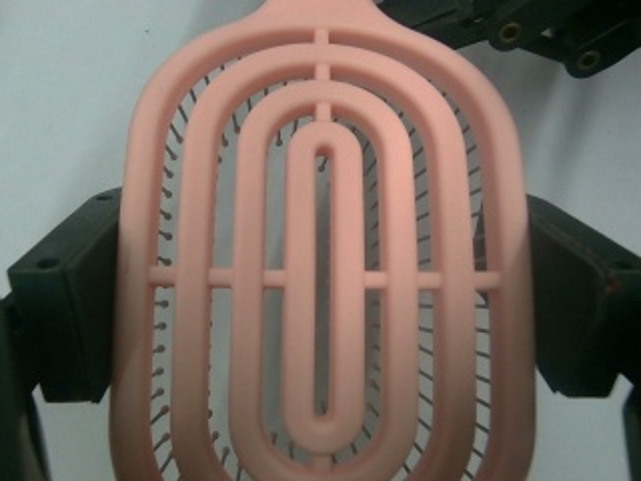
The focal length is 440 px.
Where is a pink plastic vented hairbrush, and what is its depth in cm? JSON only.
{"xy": [343, 319], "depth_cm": 7.5}
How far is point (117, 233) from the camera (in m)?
0.08
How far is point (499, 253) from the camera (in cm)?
8.1
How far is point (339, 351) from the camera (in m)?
0.07
